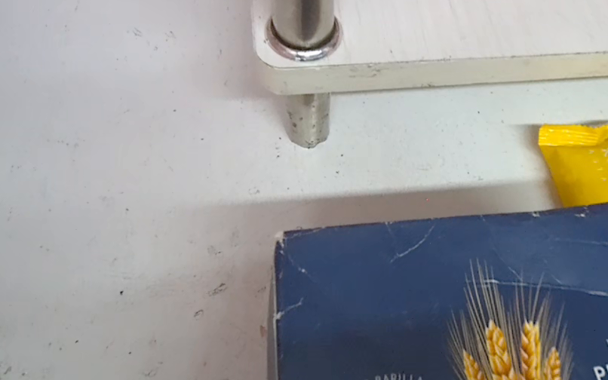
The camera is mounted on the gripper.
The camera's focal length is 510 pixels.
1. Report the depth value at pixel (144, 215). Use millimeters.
252 mm
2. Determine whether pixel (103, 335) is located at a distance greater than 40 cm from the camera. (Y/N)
N
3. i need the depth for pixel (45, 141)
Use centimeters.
27.2 cm
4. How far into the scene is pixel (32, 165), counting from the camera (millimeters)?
266 mm
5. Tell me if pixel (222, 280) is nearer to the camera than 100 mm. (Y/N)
N
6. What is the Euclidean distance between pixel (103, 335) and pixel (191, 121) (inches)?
4.0 in
